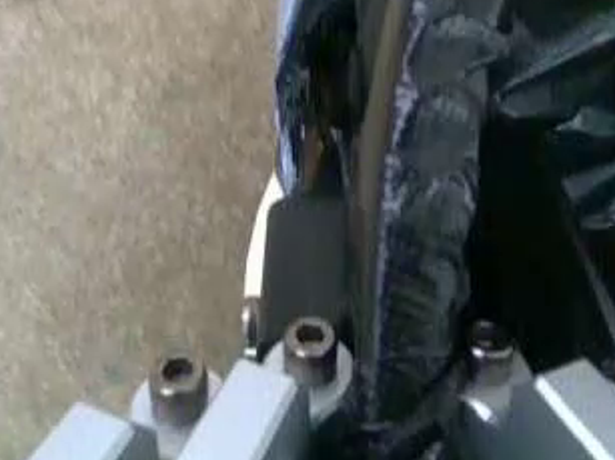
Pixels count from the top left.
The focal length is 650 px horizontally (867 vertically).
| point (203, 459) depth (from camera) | 3 in |
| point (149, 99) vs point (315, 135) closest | point (315, 135) |
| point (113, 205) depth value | 13 in |
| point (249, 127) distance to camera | 14 in |
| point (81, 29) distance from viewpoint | 12 in |
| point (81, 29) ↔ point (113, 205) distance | 3 in |
